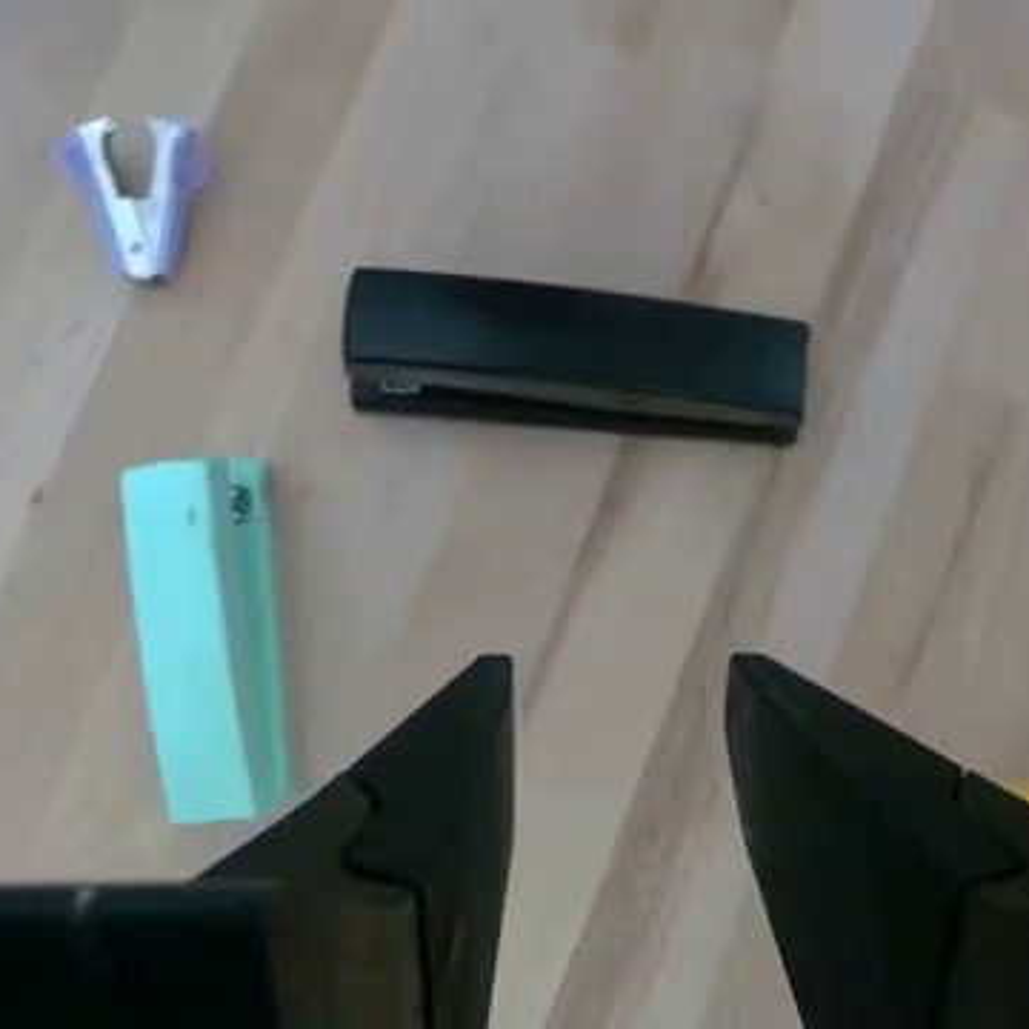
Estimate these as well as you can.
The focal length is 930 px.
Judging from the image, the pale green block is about 10.9 centimeters long.
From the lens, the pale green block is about 27.6 centimeters away.
